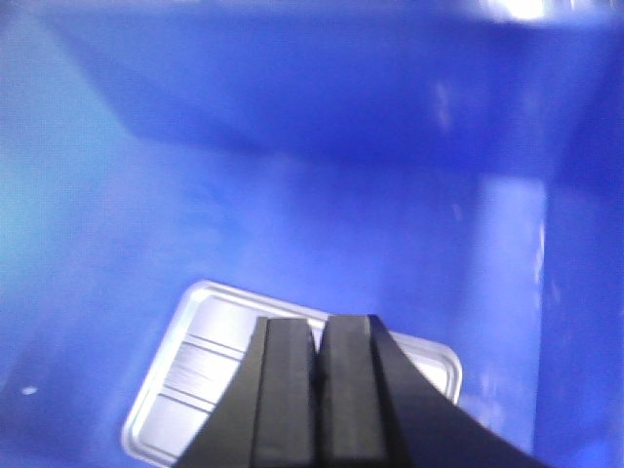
Of point (x=464, y=333) and point (x=91, y=195), the one nearer the lens is point (x=464, y=333).
Of point (x=468, y=438) and point (x=401, y=329), the one nearer the lens is point (x=468, y=438).
Of point (x=541, y=317) and point (x=352, y=253), the one nearer the lens is point (x=541, y=317).
From the lens, point (x=570, y=21) is about 29 centimetres away.
The real-world distance between point (x=352, y=253) and point (x=570, y=21) is approximately 23 centimetres.
